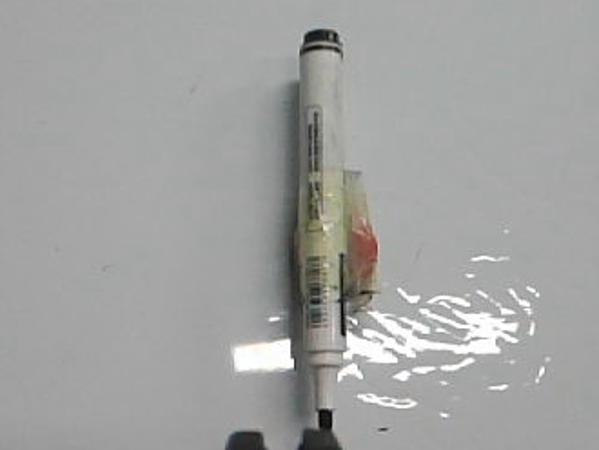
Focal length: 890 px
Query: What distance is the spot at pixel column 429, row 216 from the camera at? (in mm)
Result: 329 mm.
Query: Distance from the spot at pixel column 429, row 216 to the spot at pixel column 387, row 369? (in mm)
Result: 58 mm.
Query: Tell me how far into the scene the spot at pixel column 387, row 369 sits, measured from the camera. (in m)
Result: 0.317 m.
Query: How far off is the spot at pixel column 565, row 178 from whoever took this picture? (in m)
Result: 0.338 m.
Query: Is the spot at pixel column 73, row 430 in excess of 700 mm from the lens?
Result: Nope.
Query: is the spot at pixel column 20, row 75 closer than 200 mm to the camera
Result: Nope.
